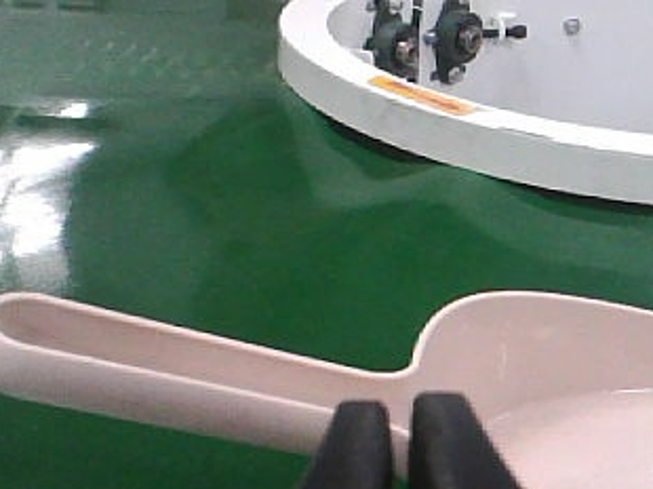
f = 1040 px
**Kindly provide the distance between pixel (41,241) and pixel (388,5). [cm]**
around 52.8 cm

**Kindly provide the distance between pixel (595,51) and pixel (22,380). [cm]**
around 96.6 cm

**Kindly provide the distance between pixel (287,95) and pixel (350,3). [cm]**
around 19.6 cm

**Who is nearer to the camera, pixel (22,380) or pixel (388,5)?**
pixel (22,380)

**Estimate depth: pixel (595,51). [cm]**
around 112.6 cm

